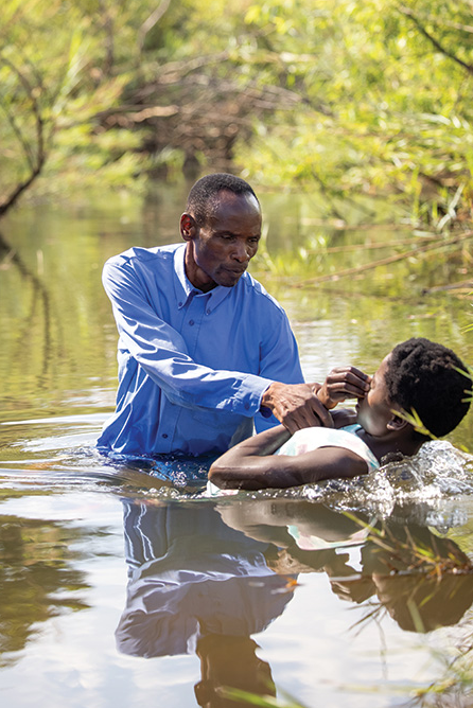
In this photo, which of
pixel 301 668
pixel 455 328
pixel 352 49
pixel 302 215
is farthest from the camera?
pixel 302 215

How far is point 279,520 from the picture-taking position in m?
3.36

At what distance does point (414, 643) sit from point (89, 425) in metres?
2.74

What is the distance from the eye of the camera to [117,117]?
1731cm

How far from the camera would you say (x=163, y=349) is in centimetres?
372

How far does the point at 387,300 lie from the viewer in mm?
7971

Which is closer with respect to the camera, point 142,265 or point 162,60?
point 142,265

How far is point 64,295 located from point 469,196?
3696 millimetres

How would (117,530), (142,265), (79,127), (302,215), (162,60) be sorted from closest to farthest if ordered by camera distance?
(117,530) → (142,265) → (79,127) → (302,215) → (162,60)

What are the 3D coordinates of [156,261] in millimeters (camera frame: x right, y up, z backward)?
(-339, 393, -4122)

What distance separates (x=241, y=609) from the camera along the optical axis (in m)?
2.62

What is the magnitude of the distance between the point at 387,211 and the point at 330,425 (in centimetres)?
921

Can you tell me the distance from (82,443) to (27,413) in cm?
63

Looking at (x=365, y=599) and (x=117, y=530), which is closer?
(x=365, y=599)

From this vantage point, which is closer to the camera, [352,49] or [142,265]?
[142,265]

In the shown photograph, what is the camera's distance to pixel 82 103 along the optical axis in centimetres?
1286

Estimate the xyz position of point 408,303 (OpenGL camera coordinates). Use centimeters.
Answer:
(138, 40, -778)

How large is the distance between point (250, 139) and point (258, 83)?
721cm

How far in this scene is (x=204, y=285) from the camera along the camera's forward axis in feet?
13.3

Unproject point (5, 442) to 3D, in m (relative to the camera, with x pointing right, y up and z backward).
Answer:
(-1.09, -0.42, -4.59)

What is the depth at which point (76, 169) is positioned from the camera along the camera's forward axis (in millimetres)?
15165

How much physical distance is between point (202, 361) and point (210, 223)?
0.58 metres

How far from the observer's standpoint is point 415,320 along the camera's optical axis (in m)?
7.00
